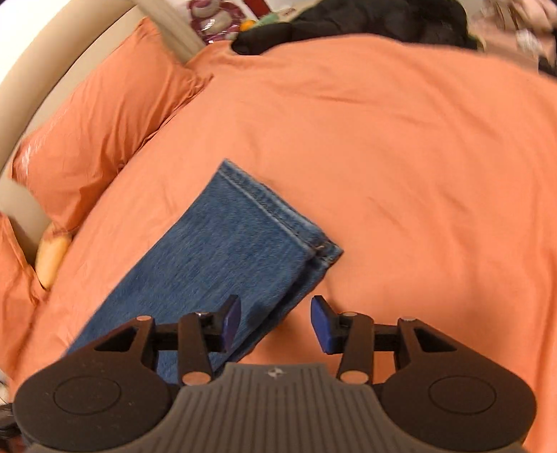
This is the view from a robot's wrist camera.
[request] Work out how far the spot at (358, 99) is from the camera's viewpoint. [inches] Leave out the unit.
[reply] 11.4
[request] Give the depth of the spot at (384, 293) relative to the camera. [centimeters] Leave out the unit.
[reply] 17.7
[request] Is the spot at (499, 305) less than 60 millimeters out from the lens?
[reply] No.
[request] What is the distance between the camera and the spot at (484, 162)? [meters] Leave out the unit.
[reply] 0.178
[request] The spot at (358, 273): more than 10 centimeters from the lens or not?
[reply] Yes.
